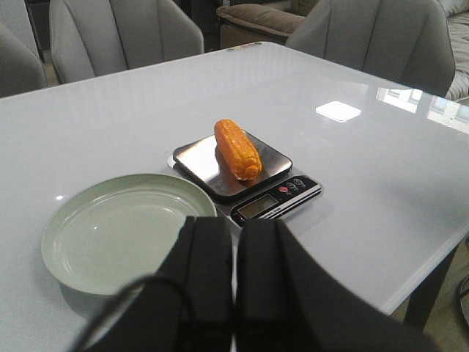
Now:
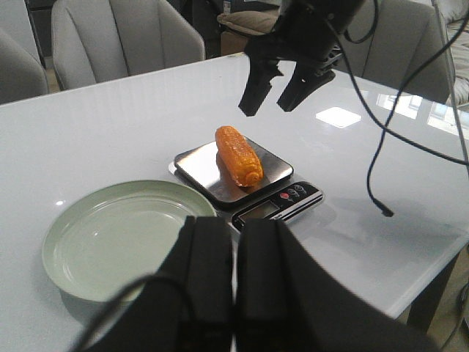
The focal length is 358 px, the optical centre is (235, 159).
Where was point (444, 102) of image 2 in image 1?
[444, 95]
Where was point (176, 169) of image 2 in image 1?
[175, 162]
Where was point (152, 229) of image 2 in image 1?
[151, 223]
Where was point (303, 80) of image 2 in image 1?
moved
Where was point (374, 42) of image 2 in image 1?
[375, 36]
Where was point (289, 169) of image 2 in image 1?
[288, 162]
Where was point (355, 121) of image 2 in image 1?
[355, 115]
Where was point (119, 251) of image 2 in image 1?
[119, 245]
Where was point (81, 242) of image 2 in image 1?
[81, 235]
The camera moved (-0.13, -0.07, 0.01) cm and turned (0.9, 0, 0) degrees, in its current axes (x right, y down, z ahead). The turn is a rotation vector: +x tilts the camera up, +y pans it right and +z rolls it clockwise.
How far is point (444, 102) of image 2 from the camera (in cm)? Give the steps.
In image 1: (444, 95)
Lens distortion: small
Without the rotation = (444, 95) rotated by (-0.9, 0, 0) degrees = (443, 101)
Shift in x = 443 - 444 = -1 px, too small to triangulate
Depth ≈ 97.8 cm
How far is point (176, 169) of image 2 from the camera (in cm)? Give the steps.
In image 1: (175, 162)
Lens distortion: small
Without the rotation = (175, 162) rotated by (-0.9, 0, 0) degrees = (175, 168)
Shift in x = 175 - 176 = -1 px, too small to triangulate
Depth ≈ 53.3 cm
